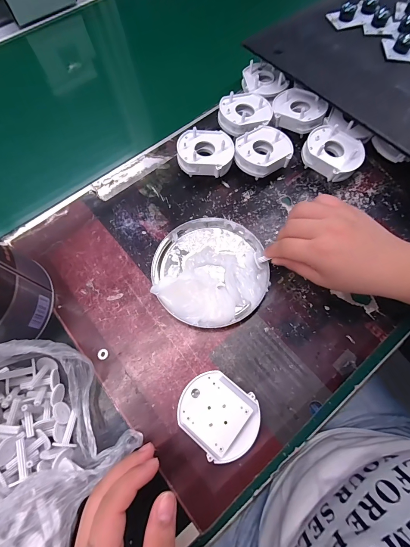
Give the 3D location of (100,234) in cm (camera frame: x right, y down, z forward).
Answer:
(-12.9, -4.8, 33.7)

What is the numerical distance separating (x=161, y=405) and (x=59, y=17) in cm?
73.0

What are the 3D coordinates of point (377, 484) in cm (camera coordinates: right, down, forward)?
(14.7, 17.9, 23.1)

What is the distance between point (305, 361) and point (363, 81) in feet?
1.179

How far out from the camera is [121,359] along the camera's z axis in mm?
284

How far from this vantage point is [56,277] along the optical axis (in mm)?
317

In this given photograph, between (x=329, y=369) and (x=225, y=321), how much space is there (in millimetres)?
114

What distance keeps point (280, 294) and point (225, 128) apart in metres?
0.232

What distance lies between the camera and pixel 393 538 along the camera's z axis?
0.189 m

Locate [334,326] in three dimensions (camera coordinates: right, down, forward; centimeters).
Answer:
(13.8, 5.6, 28.7)

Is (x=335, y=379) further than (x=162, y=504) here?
Yes

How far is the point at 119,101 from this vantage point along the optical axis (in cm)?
81.7

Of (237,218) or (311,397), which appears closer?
(311,397)

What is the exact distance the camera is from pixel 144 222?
0.342 metres

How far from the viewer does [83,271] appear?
0.319 m

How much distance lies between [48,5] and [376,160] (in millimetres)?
651

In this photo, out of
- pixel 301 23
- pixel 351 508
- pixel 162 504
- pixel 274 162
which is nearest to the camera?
pixel 162 504

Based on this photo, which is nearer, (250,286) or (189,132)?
(250,286)

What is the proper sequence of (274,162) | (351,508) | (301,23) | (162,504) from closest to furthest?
(162,504) < (351,508) < (274,162) < (301,23)

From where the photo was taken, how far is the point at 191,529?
23.1cm

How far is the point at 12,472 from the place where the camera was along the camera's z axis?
0.224 m

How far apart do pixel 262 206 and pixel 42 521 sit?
14.40 inches

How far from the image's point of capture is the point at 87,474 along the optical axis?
22.8 centimetres
